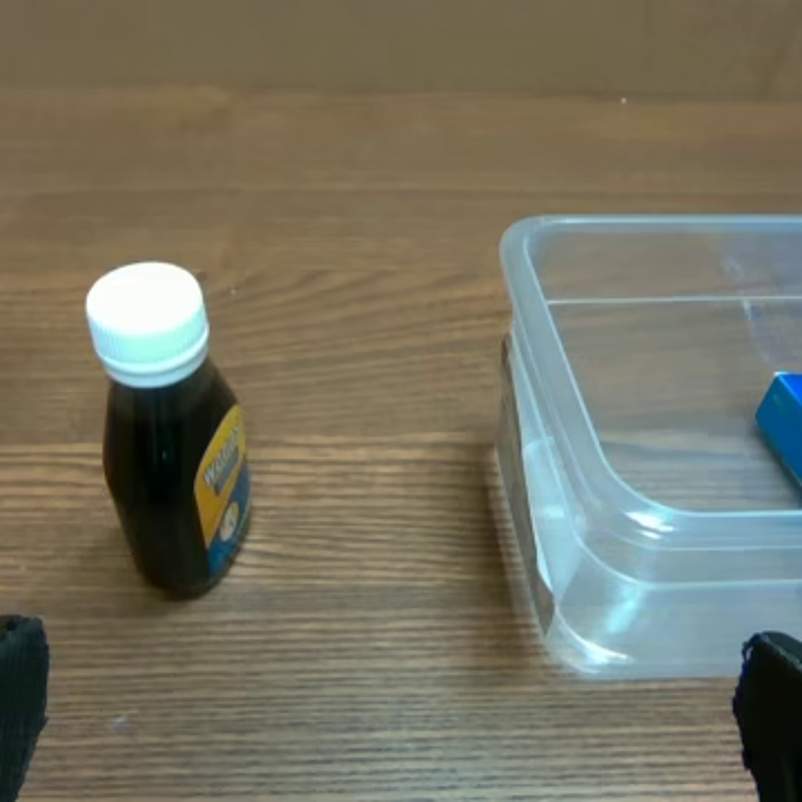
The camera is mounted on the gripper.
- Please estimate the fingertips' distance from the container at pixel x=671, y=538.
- 96 mm
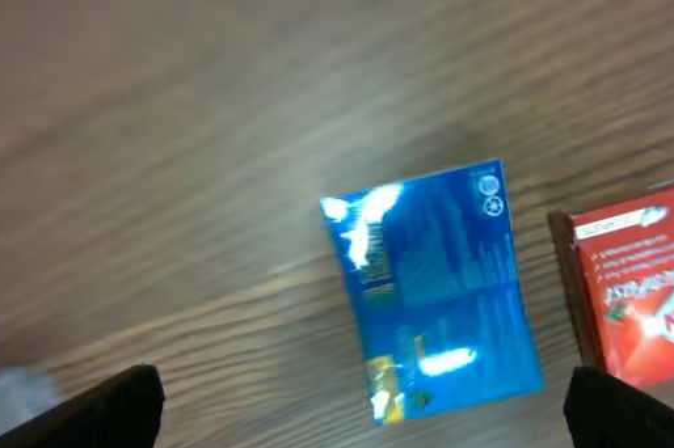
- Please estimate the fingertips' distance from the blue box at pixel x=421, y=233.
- 106 mm
